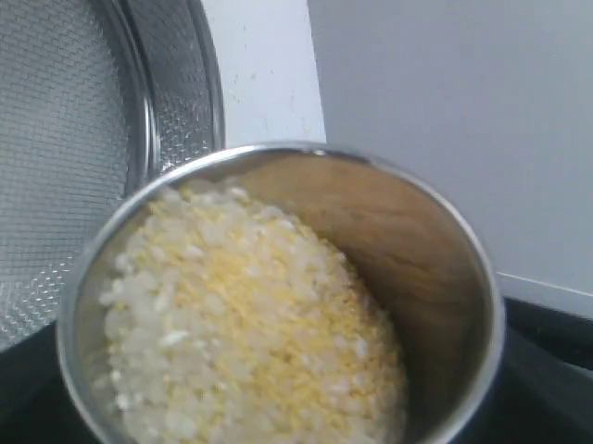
Tell me how far it is between the surface at (392, 253) and the surface at (328, 108). Report lengths in inches.
Just about 12 in.
How far away from the viewer does the surface at (183, 65) sit, in inches?
Estimated at 8 in.
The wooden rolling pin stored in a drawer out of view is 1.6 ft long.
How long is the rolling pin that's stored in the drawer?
1.6 ft
Tell me the distance from the viewpoint to the steel cup at (408, 250). Report lengths in inches.
The depth is 4 in.
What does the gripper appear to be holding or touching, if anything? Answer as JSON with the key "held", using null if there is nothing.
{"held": "metal cup"}
Looking at this photo, what's the depth of the surface at (99, 57), in inches?
It's about 8 in away.
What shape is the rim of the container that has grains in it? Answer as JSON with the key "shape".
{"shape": "round"}
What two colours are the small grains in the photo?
White and yellow
